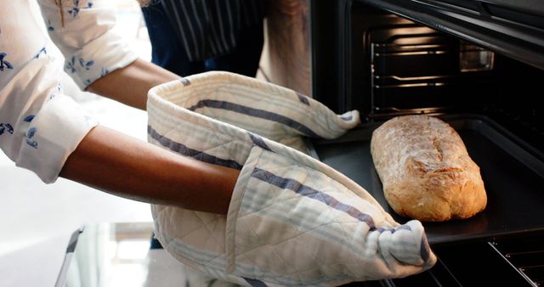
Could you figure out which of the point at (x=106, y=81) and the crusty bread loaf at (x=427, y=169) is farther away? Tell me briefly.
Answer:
The point at (x=106, y=81) is deeper.
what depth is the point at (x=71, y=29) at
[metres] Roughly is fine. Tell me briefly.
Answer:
Roughly 1.7 m from the viewpoint.
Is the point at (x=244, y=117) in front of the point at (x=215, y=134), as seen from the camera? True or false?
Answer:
False
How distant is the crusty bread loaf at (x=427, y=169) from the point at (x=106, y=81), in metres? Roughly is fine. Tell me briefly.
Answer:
Looks like 0.7 m.
